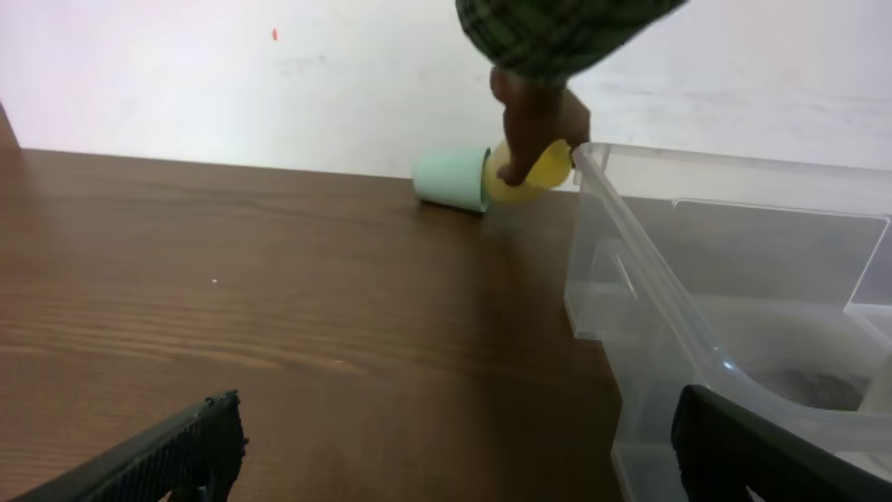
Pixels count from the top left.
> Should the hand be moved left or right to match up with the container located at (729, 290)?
right
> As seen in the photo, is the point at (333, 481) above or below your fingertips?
below
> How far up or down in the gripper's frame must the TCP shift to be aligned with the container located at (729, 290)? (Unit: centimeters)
14.4 centimeters down
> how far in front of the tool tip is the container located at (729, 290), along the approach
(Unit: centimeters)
about 29.0 centimeters
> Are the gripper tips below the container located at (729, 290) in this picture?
yes
